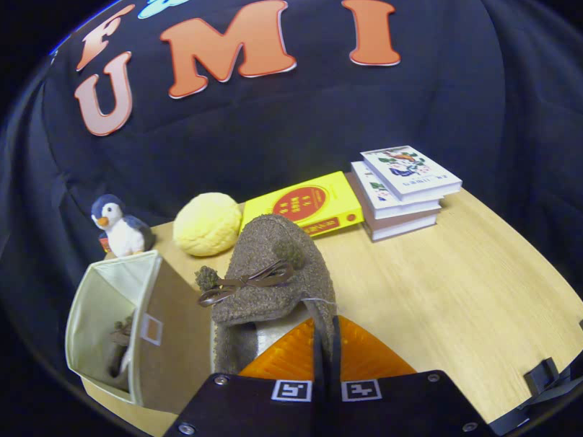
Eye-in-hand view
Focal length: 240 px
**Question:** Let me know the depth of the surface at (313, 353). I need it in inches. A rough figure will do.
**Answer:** approximately 4 inches

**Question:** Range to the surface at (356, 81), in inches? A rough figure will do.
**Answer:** approximately 21 inches

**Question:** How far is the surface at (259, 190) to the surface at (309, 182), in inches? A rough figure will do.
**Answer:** approximately 9 inches

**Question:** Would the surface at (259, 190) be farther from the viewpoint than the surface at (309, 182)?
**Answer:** yes

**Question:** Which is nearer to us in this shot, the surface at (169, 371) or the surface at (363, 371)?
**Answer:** the surface at (363, 371)

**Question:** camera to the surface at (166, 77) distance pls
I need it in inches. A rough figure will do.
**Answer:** approximately 19 inches

